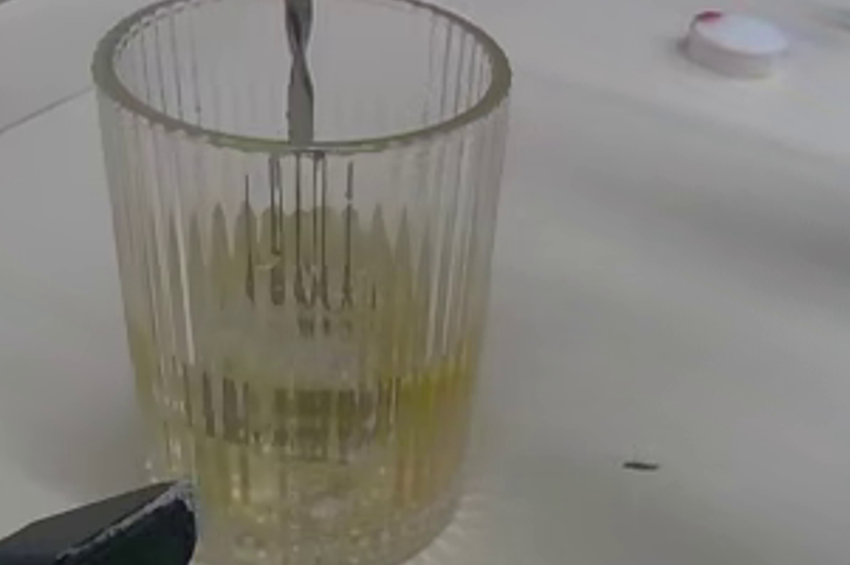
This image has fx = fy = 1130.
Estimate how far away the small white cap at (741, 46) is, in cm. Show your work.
Actual size: about 3.6 cm
Edges: (688, 29), (777, 59)
Size in pixels = sqrt((777 - 688)^2 + (59 - 29)^2) = 94 px
Distance from the camera = focal length * actual size / size in pixels = 1130 * 3.6 / 94 = 43.3 cm
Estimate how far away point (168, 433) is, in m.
0.20
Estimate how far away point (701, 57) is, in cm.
43.7
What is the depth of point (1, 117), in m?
0.36
